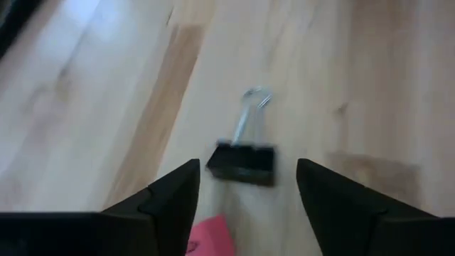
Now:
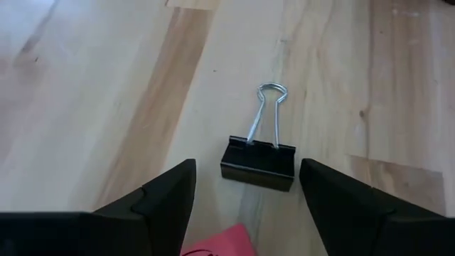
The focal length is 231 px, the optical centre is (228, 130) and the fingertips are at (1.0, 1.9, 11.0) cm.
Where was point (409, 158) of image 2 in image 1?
[385, 153]
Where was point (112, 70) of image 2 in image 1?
[124, 84]
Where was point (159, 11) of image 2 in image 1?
[161, 31]
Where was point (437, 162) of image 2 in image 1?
[415, 155]
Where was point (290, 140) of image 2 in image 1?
[270, 140]
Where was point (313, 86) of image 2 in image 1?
[293, 87]
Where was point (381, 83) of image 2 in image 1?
[360, 80]
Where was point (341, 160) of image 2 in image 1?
[318, 156]
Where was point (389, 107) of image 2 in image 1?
[367, 102]
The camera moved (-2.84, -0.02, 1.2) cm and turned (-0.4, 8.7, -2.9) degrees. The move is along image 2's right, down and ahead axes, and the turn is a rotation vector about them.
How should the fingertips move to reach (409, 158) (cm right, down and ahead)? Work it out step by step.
In image 1: (385, 153)
Lens distortion: small
Corrected for the turn = (385, 153) rotated by (0.4, -8.7, 2.9) degrees = (337, 156)
Parallax in x = 337 − 409 = -72 px
Pixels from centre = 337 − 228 = 109 px
Depth = (focal length × move right − pixels from centre × move ahead) / parallax = (231 × (-2.84) − 109 × 1.2) / (-72) = (-656.04 − 130.8) / (-72) = -786.84 / (-72) = 10.9 cm
Right of the camera = (x − centre x) × depth / focal length = (409 − 228) × 10.9 / 231 = 8.5 cm
Down from the camera = (y − centre y) × depth / focal length = (158 − 130) × 10.9 / 231 = 1.3 cm
Offset = (right, down, depth) − fingertips = (8.5, 1.3, 10.9) − (1.0, 1.9, 11.0) = (7.5, -0.6, -0.1) cm
Would closing now pinch that exact spot? no
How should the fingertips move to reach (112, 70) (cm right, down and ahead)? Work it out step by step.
In image 1: (124, 84)
Lens distortion: small
Corrected for the turn = (124, 84) rotated by (0.4, -8.7, 2.9) degrees = (81, 72)
Parallax in x = 81 − 112 = -31 px
Pixels from centre = 81 − 228 = -147 px
Depth = (focal length × move right − pixels from centre × move ahead) / parallax = (231 × (-2.84) − (-147) × 1.2) / (-31) = (-656.04 − (-176.4)) / (-31) = -479.64 / (-31) = 15.5 cm
Right of the camera = (x − centre x) × depth / focal length = (112 − 228) × 15.5 / 231 = -7.8 cm
Down from the camera = (y − centre y) × depth / focal length = (70 − 130) × 15.5 / 231 = -4.0 cm
Offset = (right, down, depth) − fingertips = (-7.8, -4.0, 15.5) − (1.0, 1.9, 11.0) = (-8.8, -5.9, 4.5) cm
Would closing now pinch that exact spot? no
